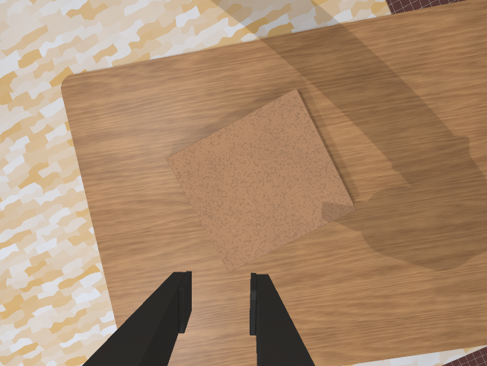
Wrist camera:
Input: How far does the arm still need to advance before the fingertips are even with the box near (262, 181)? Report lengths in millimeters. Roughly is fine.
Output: Around 280mm forward.
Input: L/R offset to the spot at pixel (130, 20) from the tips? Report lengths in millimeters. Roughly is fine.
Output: My estimate is 136mm left.
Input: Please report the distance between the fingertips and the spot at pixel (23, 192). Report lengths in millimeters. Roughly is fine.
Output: My estimate: 419mm.
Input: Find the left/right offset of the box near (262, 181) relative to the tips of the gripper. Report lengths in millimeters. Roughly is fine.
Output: Probably 28mm right.
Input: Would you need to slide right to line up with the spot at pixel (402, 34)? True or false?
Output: True
